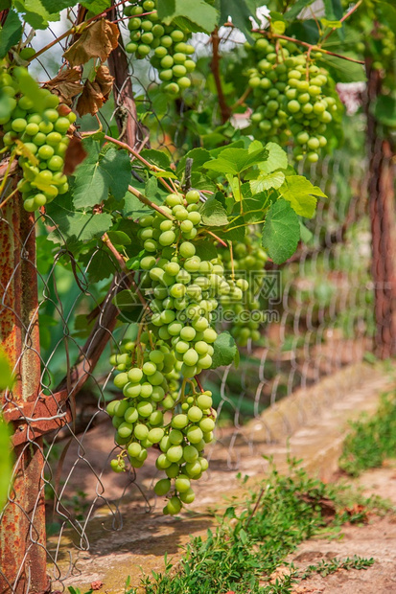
Taking 200 cm as the threshold, is the large green leaf at x=101, y=174 beyond it from the camera?
[A] Yes
[B] No
Answer:
B
Find the real distance, not the image one, between the vine stem at x=308, y=45 and the large green leaf at x=101, y=174.
[A] 25.1 cm
[B] 37.0 cm
Answer:
B
Is the vine stem at x=308, y=45 further away from the camera than the withered leaf at x=94, y=43?
[A] Yes
[B] No
Answer:
A
Quick one: depth of the weed at x=336, y=566?
[A] 104.1 cm
[B] 168.7 cm
[C] 64.2 cm
Answer:
A
Does the surface at x=194, y=468 or the surface at x=266, y=73 sit farther from the camera?
[A] the surface at x=194, y=468
[B] the surface at x=266, y=73
Answer:
B
